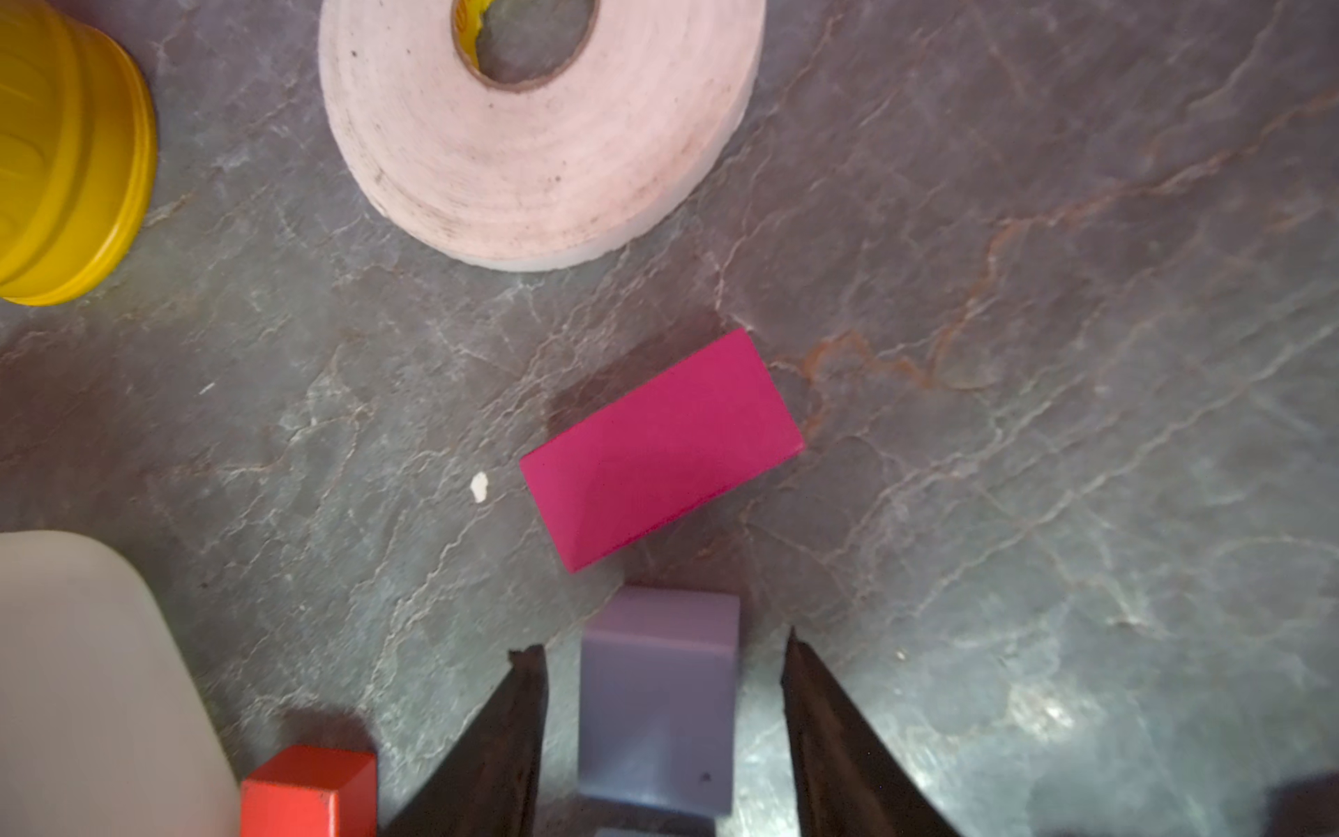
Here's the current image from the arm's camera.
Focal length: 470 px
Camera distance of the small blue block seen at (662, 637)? Approximately 91 mm.
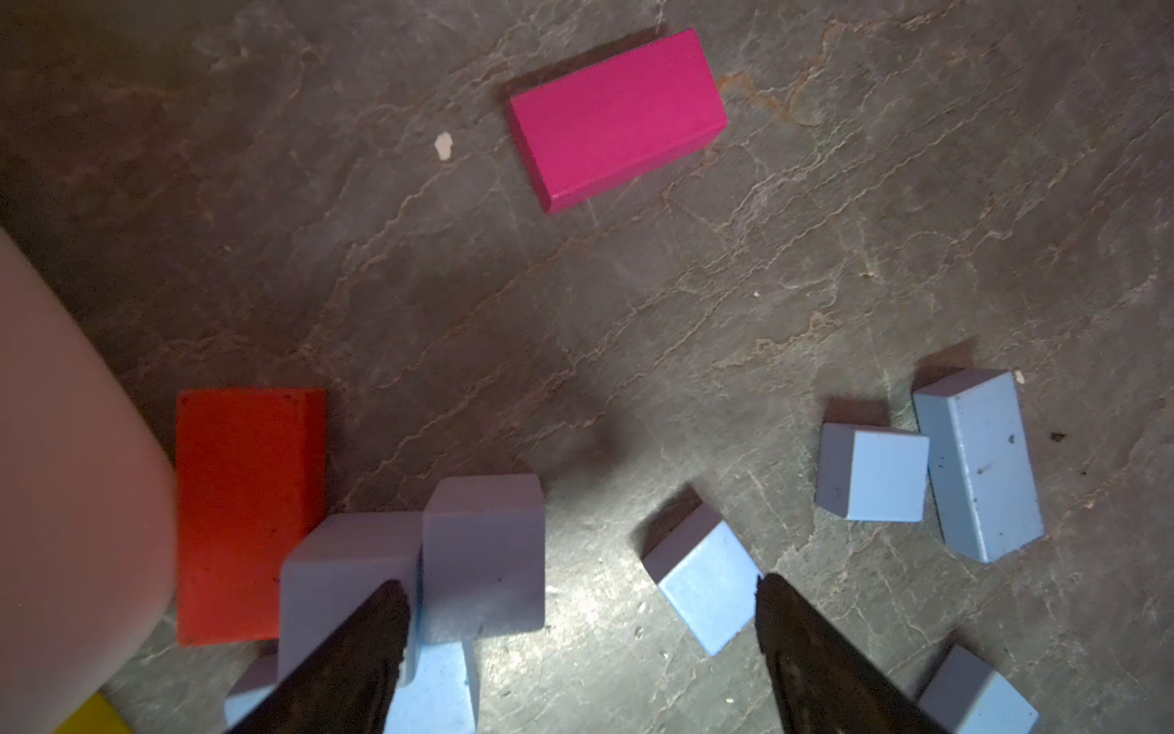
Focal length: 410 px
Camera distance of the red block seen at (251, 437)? Approximately 104 mm.
